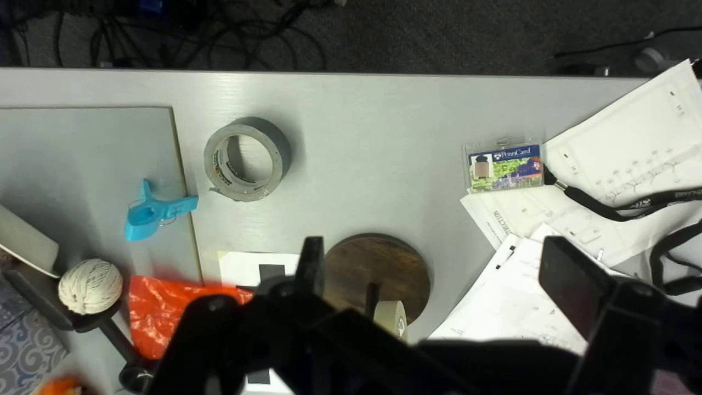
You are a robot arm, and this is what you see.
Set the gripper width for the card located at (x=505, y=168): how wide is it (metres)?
0.052 m, roughly.
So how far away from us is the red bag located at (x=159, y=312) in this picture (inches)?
Roughly 25.0 in.
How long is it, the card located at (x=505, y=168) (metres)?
I'd say 0.088 m.
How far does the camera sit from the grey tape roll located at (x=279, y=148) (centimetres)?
51.3 cm or so.
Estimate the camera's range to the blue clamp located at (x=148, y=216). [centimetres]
52.9 cm or so.
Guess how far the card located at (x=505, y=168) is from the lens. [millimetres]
It's 519 mm away.
